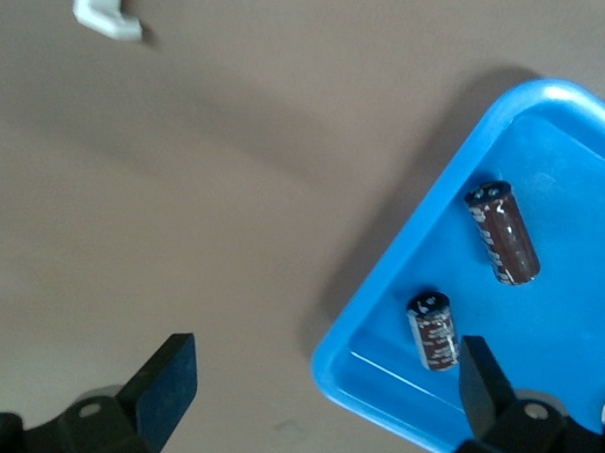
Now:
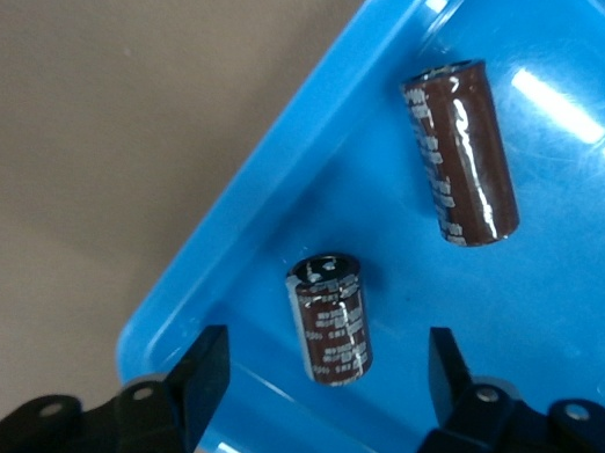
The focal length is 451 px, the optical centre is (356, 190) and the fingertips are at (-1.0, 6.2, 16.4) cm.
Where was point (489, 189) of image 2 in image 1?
[521, 254]
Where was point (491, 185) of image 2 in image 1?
[522, 252]
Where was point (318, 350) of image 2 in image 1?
[430, 351]
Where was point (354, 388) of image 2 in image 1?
[452, 371]
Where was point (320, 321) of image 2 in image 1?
[431, 334]
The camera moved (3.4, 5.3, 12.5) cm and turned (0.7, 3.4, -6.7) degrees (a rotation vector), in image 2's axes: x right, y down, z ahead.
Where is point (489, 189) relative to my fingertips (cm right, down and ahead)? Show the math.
Same point in image 1: (521, 254)
Lens distortion: small
Corrected for the turn = (521, 254) rotated by (-0.7, -3.4, 6.7) degrees = (483, 275)
Parallax in y = 275 - 189 = 86 px
Pixels from centre = 275 - 190 = 85 px
Depth = (focal length * move down - pixels from centre * move ahead) / parallax = (451 * 5.3 - 85 * 12.5) / 86 = (2390.3 - 1062.5) / 86 = 1327.8 / 86 = 15.4 cm
Right of the camera = (x - centre x) * depth / focal length = (489 - 356) * 15.4 / 451 = 4.5 cm
Down from the camera = (y - centre y) * depth / focal length = (189 - 190) * 15.4 / 451 = 0.0 cm
Offset = (right, down, depth) - fingertips = (4.5, 0.0, 15.4) - (-1.0, 6.2, 16.4) = (5.5, -6.2, -1.0) cm
Would the fingertips close on that exact spot? no
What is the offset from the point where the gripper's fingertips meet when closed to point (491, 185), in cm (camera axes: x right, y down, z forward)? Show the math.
Same point in image 1: (522, 252)
Lens distortion: small
Corrected for the turn = (522, 252) rotated by (-0.7, -3.4, 6.7) degrees = (484, 273)
Parallax in y = 273 - 185 = 88 px
Pixels from centre = 273 - 190 = 83 px
Depth = (focal length * move down - pixels from centre * move ahead) / parallax = (451 * 5.3 - 83 * 12.5) / 88 = (2390.3 - 1037.5) / 88 = 1352.8 / 88 = 15.4 cm
Right of the camera = (x - centre x) * depth / focal length = (491 - 356) * 15.4 / 451 = 4.6 cm
Down from the camera = (y - centre y) * depth / focal length = (185 - 190) * 15.4 / 451 = -0.2 cm
Offset = (right, down, depth) - fingertips = (4.6, -0.2, 15.4) - (-1.0, 6.2, 16.4) = (5.6, -6.4, -1.0) cm
Would the fingertips close on that exact spot? no
